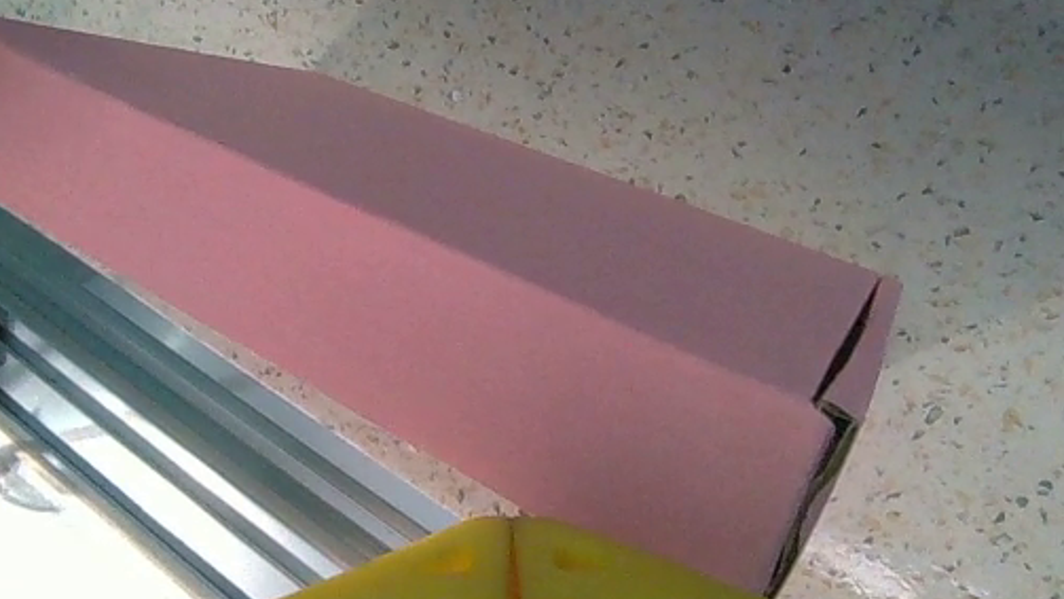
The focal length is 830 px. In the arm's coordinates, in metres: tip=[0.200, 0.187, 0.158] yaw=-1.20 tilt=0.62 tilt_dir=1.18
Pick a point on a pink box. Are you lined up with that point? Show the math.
Pink box: at (650, 369)
Spot straight below the gripper: (563, 515)
Offset right in the picture ~ 0.011 m
Offset up in the picture ~ 0.019 m
Picture right, in the arm's axes = (cos(yaw), sin(yaw)) = (cos(-1.20), sin(-1.20)) = (0.362, -0.932)
Picture up, in the arm's axes = (-sin(yaw), cos(yaw)) = (0.932, 0.362)
Move = offset right * picture right + offset up * picture up = 0.011 * (0.362, -0.932) + 0.019 * (0.932, 0.362) = (0.022, -0.003) m
New position = tip + move = (0.200, 0.187) + (0.022, -0.003) = (0.222, 0.184) m
Distance to move = sqrt(0.022**2 + (-0.003)**2) = 0.022 m
Lined up (within 0.02 m)? 0.022 >= 0.02, so no
